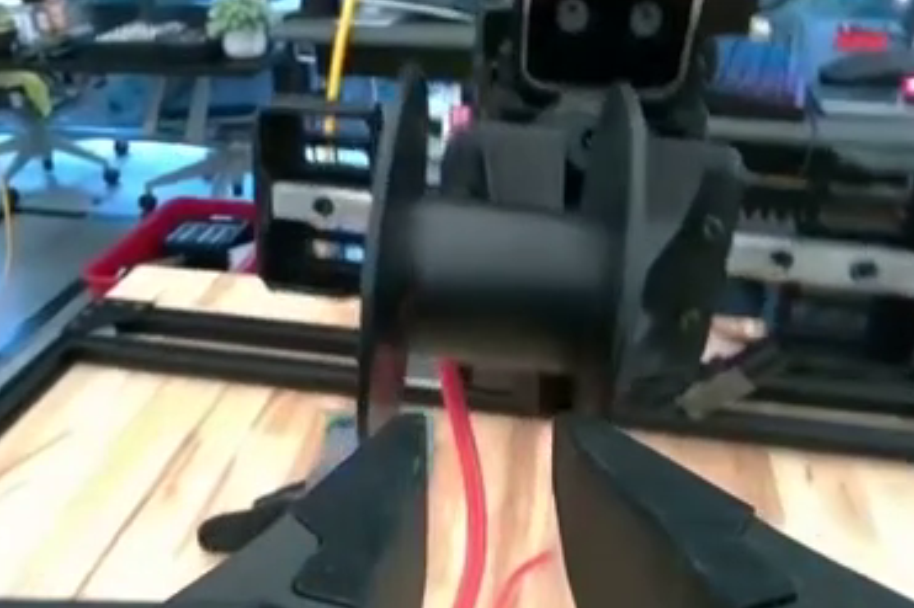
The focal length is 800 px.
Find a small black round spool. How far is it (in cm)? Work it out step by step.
Pixel: (496, 286)
Endpoints: (364, 249), (625, 270)
Size in pixels = sqrt((625 - 364)^2 + (270 - 249)^2) = 262 px
Physical size ≈ 4.4 cm
Distance from the camera = focal length * physical size / size in pixels = 800 * 4.4 / 262 = 13.4 cm
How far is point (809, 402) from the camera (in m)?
0.593
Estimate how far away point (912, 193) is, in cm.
19.5
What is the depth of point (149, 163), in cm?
344.3
